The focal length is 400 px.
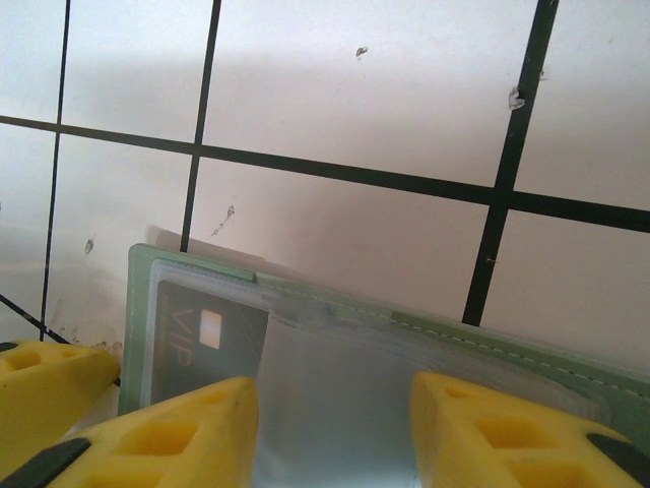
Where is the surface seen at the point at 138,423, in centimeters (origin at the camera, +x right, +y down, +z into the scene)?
(-3.2, 3.0, 6.9)

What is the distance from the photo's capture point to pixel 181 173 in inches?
5.61

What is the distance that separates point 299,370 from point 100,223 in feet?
0.39

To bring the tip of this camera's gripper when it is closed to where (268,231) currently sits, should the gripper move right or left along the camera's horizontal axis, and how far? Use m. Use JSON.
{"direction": "left", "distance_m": 0.019}

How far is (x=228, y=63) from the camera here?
0.13 metres

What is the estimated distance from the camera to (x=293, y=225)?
0.12 metres

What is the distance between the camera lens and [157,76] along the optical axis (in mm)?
148

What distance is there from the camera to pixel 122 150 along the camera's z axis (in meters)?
0.16

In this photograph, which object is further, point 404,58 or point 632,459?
point 404,58

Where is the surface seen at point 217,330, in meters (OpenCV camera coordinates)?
(-0.033, 0.026, 0.125)

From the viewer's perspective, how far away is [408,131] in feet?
0.32

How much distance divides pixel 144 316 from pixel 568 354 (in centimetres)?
13.1

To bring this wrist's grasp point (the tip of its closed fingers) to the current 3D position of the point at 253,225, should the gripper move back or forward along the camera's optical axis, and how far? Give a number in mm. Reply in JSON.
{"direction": "forward", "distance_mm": 32}

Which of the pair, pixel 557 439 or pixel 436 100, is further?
pixel 436 100

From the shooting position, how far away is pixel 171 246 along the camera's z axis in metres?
0.15

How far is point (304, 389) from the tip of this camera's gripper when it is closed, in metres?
0.02

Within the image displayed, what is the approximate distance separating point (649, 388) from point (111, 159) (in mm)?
186

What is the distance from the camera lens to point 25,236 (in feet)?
0.69

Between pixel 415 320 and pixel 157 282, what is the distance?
91mm

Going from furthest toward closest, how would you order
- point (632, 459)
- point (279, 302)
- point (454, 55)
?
1. point (279, 302)
2. point (454, 55)
3. point (632, 459)

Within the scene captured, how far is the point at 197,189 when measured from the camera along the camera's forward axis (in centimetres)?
13.8

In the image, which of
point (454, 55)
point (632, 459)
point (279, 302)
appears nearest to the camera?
point (632, 459)

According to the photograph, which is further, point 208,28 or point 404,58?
point 208,28

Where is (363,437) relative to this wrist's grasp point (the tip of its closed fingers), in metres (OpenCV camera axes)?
(0.008, 0.014, 0.009)

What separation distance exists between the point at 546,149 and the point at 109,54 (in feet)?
0.56

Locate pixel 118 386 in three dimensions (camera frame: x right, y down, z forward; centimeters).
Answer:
(-8.7, 5.9, 16.9)
